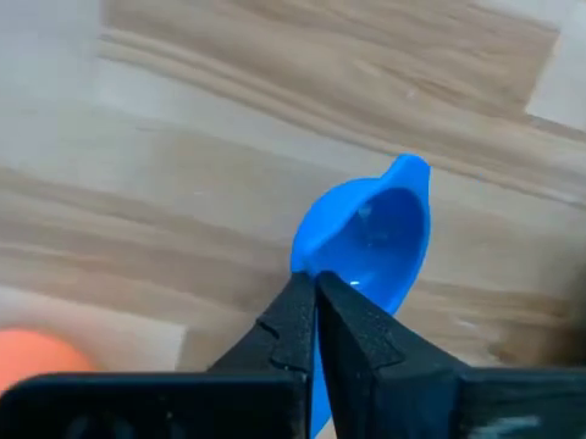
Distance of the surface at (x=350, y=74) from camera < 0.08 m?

No

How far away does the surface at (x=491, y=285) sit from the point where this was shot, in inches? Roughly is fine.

Roughly 8 in from the viewpoint.

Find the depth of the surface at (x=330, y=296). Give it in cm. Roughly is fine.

Around 9 cm.

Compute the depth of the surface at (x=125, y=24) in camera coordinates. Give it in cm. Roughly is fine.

The camera is 14 cm from the surface at (x=125, y=24).

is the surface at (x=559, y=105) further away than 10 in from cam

No

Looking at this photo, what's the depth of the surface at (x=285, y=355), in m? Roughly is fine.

Roughly 0.06 m.

